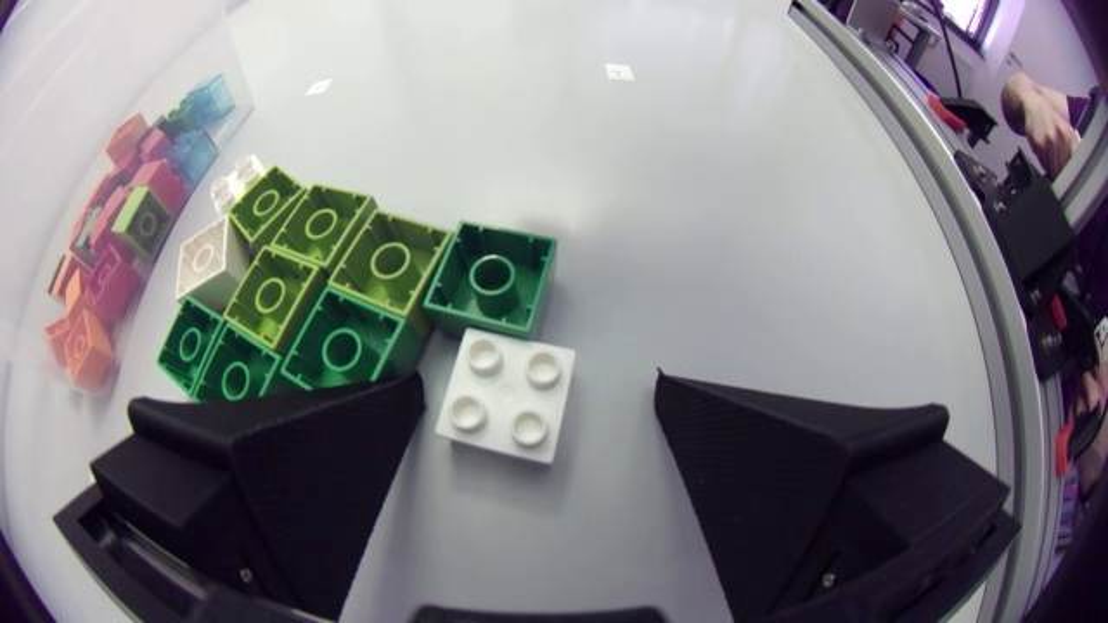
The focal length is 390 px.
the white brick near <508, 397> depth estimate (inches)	3.9
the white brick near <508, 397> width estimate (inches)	1.2
